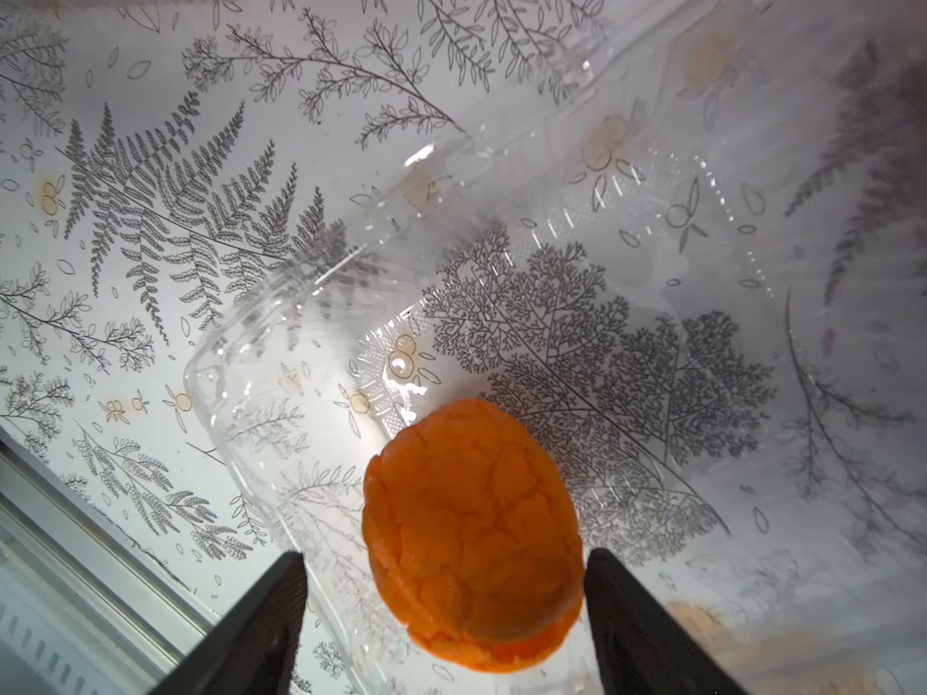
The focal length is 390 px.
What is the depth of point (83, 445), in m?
0.20
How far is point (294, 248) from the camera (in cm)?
15.6
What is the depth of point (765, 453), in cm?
12.9
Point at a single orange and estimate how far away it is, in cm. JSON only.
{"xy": [471, 530], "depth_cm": 8.8}
